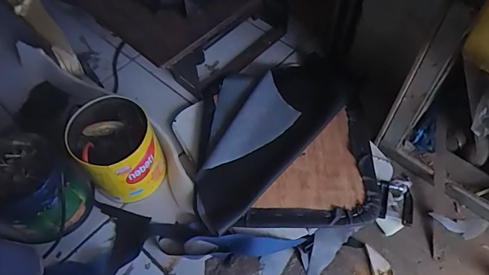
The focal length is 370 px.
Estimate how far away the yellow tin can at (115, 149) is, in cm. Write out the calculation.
Edge pixels: (85, 103), (154, 191)
Real size ≈ 21.8 cm
Size in the image = √((154 - 85)² + (191 - 103)²) = 112 px
Depth = focal length · real size / size in the image = 370 · 21.8 / 112 = 72.0 cm
